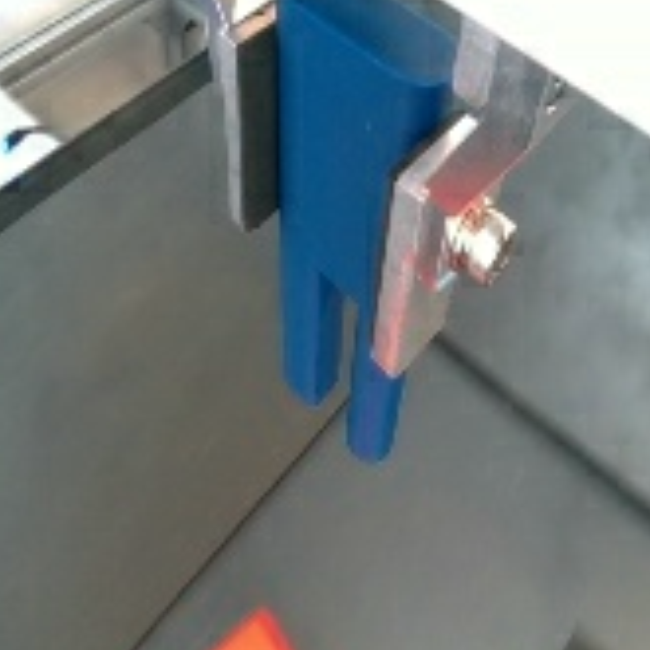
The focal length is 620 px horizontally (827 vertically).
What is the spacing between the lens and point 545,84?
97 mm

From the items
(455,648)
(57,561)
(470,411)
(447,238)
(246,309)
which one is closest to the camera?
(447,238)

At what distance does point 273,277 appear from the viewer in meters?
0.460

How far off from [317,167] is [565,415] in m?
0.401

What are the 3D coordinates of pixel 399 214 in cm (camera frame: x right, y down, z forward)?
(1.3, -1.5, 11.4)

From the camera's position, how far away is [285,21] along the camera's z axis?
0.427 feet

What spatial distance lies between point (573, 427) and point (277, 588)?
246 millimetres

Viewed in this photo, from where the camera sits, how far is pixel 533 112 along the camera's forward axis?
10.0 centimetres

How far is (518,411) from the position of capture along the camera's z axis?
0.508 metres

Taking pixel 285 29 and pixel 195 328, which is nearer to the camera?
pixel 285 29

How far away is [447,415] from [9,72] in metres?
0.619

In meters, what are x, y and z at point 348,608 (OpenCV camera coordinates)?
(0.016, 0.146, 0.415)

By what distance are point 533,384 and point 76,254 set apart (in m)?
0.349

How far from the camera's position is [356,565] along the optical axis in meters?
0.432

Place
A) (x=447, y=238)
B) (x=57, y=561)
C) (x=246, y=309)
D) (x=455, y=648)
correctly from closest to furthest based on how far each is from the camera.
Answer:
(x=447, y=238)
(x=57, y=561)
(x=455, y=648)
(x=246, y=309)

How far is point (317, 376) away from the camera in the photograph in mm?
186

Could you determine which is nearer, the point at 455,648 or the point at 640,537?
the point at 455,648

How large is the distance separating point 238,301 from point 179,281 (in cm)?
4.6

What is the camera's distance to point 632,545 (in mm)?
451

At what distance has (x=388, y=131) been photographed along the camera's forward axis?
0.403ft

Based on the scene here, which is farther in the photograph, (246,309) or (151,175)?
(246,309)

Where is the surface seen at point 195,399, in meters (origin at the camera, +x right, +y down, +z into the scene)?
(-0.089, 0.039, 0.417)

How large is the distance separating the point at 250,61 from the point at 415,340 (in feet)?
0.185
